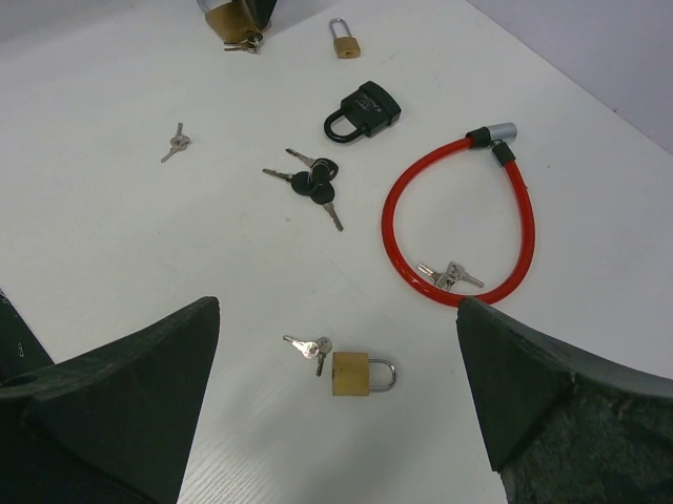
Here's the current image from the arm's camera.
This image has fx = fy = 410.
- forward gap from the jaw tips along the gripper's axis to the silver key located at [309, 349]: 3.6 inches
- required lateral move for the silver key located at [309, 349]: left
